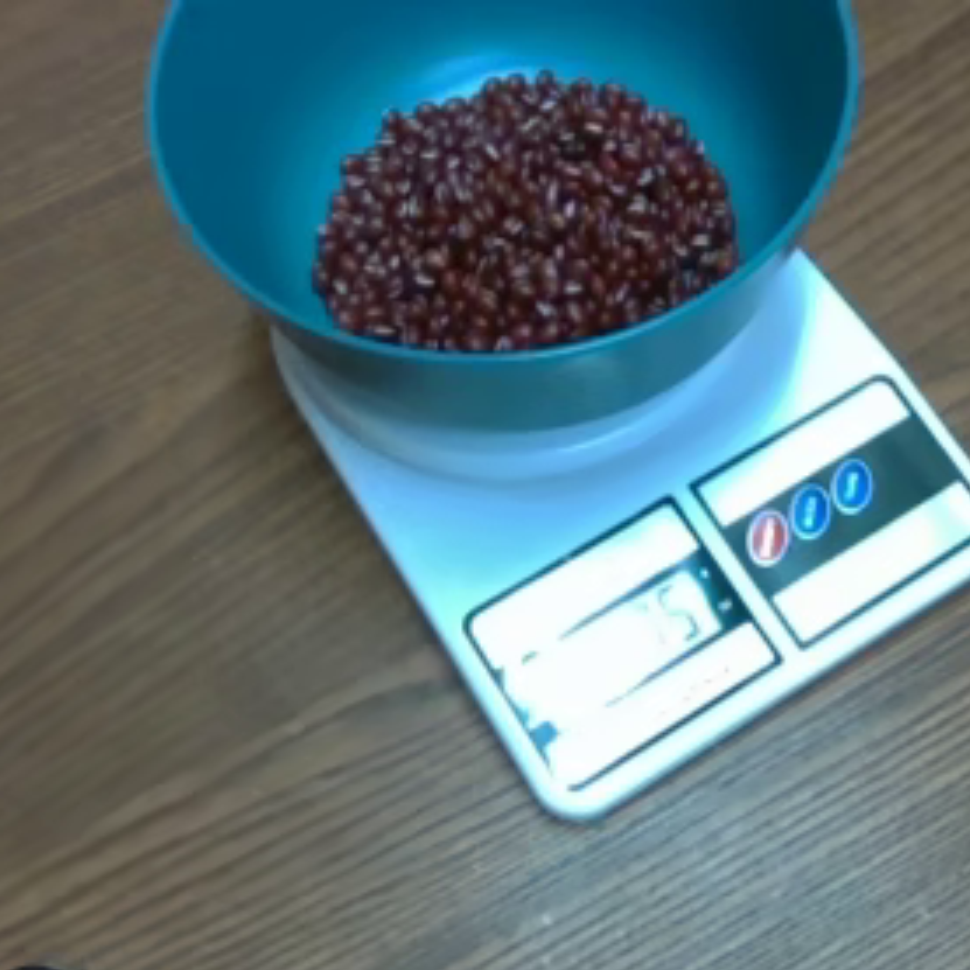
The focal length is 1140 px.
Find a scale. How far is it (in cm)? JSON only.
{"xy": [660, 558], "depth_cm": 31.1}
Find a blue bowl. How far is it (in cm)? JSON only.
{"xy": [278, 75], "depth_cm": 30.0}
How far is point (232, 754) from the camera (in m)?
0.314
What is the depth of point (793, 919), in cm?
29.6
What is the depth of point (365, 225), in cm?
31.8
